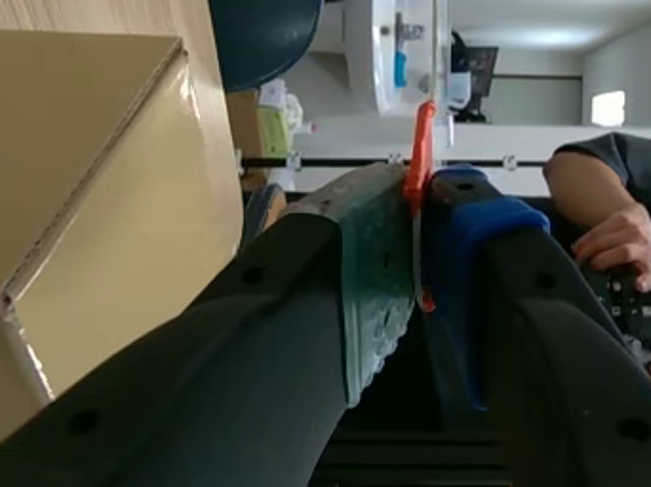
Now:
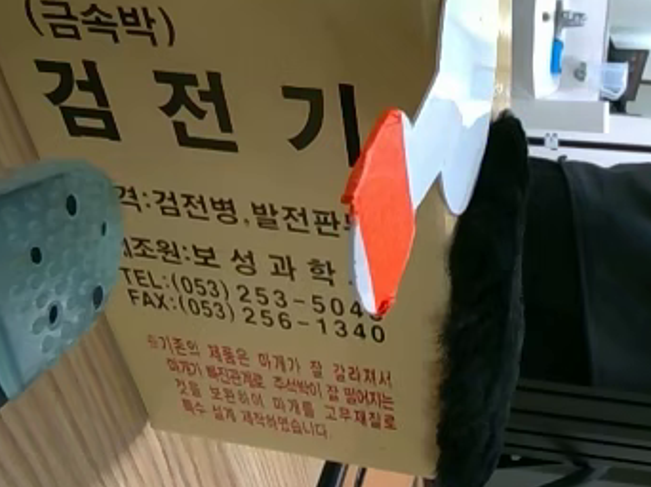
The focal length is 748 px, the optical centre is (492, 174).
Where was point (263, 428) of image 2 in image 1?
out of view
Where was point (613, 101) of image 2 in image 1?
[459, 111]
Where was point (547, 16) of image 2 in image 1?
[386, 30]
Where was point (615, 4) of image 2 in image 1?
[458, 10]
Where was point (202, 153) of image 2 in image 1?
out of view
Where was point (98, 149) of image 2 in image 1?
out of view
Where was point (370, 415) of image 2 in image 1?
out of view
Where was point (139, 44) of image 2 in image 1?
out of view
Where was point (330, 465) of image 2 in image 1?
out of view
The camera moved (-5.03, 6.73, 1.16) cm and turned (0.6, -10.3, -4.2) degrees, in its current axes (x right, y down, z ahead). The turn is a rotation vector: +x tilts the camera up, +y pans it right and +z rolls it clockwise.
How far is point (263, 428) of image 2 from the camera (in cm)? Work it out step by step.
Same point in image 1: out of view, so can't triangulate
Estimated depth ~ 22.9 cm
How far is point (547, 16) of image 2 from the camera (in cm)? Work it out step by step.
Same point in image 1: (386, 30)
Lens distortion: small
Corrected for the turn = (386, 30) rotated by (-0.6, 10.3, 4.2) degrees = (532, 37)
Shift in y = 37 - 16 = 21 px
Pixels from centre = 37 - 174 = -137 px
Depth = (focal length * move down - pixels from centre * move ahead) / shift = (748 * 6.73 - (-137) * 1.16) / 21 = (5034.04 - (-158.92)) / 21 = 5192.96 / 21 = 247.3 cm
